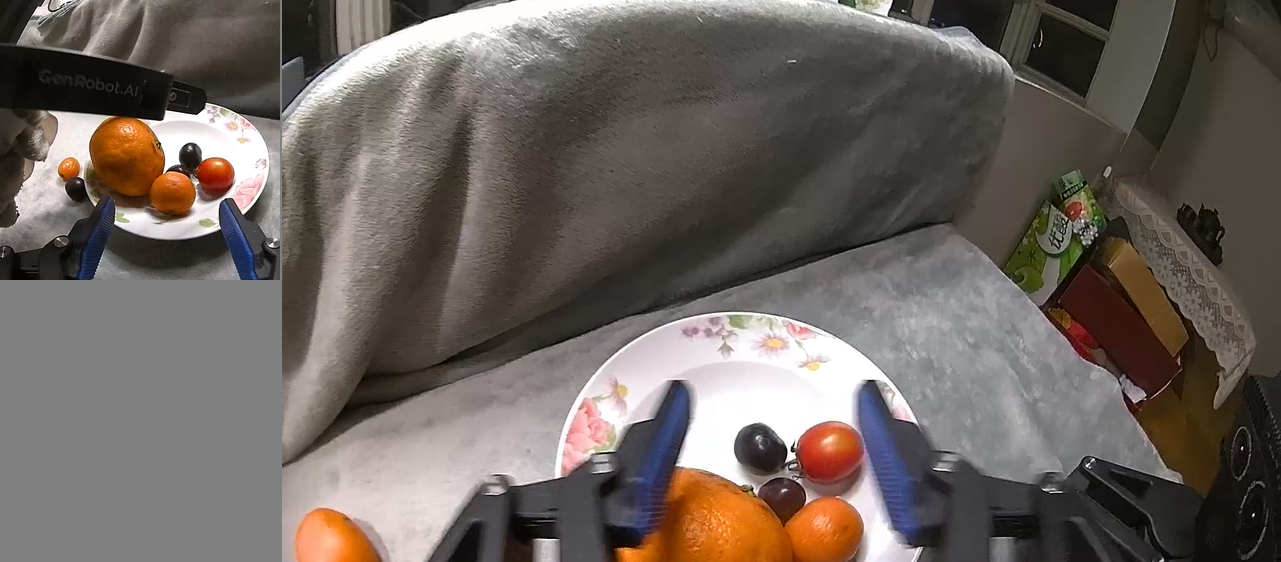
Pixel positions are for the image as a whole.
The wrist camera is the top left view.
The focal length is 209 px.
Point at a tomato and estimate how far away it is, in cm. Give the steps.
Location: (215, 173)
Edge pixels: (196, 175), (234, 175)
Size in pixels = 234 − 196 = 38 px
Real size ≈ 3.3 cm
Depth = focal length × real size / size in pixels = 209 × 3.3 / 38 = 18.1 cm
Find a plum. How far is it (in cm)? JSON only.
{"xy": [190, 155], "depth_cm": 20.3}
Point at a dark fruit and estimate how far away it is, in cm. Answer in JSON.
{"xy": [76, 188], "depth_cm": 19.4}
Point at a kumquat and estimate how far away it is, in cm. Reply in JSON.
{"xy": [69, 168], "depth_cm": 21.8}
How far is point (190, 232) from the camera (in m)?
0.137
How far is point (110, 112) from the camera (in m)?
0.068
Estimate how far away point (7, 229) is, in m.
0.170
